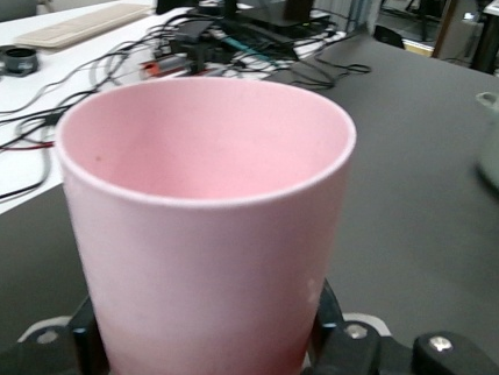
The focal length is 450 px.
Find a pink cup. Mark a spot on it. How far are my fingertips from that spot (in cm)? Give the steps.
Where the fingertips would meet: pixel (216, 309), depth ≈ 16.4 cm
Pink cup: pixel (206, 183), depth ≈ 14.1 cm
Ahead = object depth - fingertip depth = 14.1 - 16.4 = -2.3 cm
Right of the fingertips ≈ -0.2 cm
Down from the fingertips ≈ -4.8 cm
Total distance = √(ahead² + right² + down²) = √((-2.3)² + (-0.2)² + (-4.8)²) = 5.3 cm
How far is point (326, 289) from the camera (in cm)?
13.9
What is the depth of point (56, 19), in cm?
124.8
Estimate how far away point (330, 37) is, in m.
1.335
